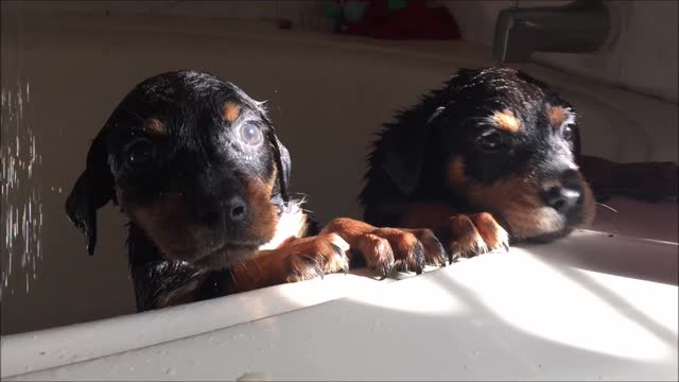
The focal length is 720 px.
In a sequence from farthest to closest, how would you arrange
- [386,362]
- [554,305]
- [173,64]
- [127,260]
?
[173,64] → [127,260] → [554,305] → [386,362]

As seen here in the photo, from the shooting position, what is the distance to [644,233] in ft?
2.04

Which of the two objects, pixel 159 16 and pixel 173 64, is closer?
pixel 173 64

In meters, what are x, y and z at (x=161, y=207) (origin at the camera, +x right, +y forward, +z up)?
(-0.14, 0.55, -0.01)

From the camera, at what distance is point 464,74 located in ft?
2.36

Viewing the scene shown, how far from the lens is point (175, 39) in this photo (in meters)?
0.92

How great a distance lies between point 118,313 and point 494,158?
0.36 m

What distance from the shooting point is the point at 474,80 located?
700 millimetres

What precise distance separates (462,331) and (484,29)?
440 mm

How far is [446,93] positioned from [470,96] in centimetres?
3

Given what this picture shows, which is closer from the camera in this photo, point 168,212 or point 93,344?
point 93,344

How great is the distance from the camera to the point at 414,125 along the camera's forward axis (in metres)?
0.69

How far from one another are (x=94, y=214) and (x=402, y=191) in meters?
0.27

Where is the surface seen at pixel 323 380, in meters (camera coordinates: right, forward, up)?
(-0.01, 0.41, -0.11)

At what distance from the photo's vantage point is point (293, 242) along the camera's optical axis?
58 cm

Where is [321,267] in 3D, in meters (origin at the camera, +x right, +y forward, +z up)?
(-0.01, 0.56, -0.06)

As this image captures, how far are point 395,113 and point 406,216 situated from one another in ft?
0.44

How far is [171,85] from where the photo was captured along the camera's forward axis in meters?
0.61

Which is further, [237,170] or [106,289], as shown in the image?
[106,289]

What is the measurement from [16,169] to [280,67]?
1.21 ft

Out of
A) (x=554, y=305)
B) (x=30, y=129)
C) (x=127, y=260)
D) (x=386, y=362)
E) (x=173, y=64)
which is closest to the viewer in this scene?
(x=386, y=362)

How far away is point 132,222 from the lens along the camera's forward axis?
0.58 meters

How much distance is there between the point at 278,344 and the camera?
44 cm
